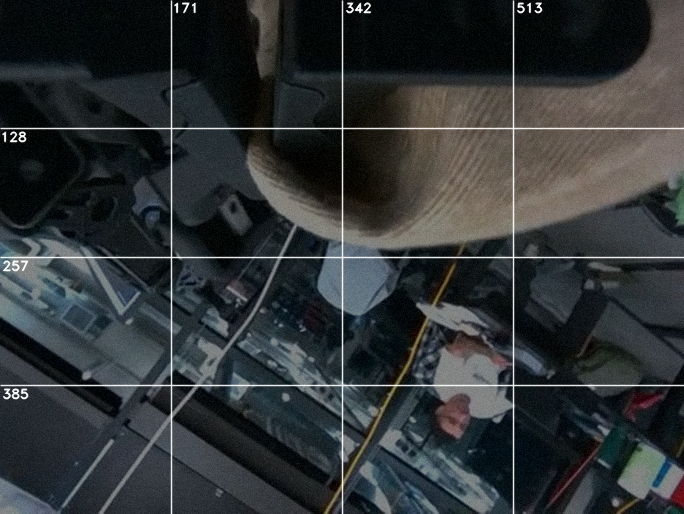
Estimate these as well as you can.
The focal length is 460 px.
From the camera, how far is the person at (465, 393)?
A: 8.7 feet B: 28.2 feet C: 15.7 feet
A
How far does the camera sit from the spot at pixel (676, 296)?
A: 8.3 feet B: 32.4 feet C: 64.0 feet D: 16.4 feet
A
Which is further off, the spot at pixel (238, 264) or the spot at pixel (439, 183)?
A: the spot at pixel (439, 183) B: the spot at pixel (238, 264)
B
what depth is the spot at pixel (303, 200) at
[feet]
0.3 feet.
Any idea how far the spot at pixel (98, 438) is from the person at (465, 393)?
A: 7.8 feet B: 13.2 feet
A
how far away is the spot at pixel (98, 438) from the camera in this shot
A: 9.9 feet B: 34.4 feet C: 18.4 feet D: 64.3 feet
A
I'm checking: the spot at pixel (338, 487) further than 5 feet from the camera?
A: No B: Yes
B
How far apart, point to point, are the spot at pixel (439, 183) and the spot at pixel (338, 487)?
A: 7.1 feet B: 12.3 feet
B
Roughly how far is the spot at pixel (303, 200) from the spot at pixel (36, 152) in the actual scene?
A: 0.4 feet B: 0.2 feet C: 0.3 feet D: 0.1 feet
A
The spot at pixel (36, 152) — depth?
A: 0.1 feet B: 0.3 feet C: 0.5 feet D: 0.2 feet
C
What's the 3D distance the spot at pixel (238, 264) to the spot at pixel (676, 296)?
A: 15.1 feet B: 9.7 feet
B
